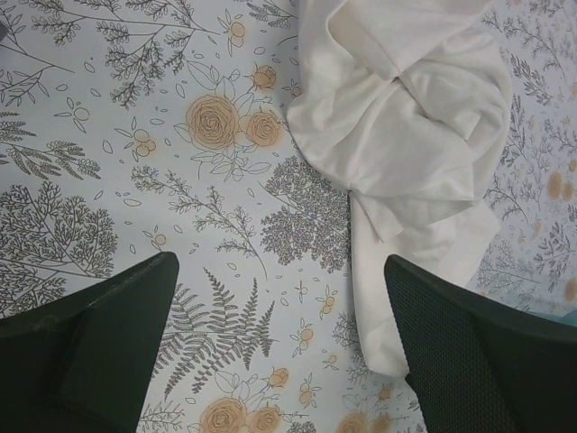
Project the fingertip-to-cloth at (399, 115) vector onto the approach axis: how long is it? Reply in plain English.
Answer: I'd say 16.2 centimeters.
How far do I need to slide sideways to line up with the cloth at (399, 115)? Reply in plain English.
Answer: 9.4 centimeters right, roughly.
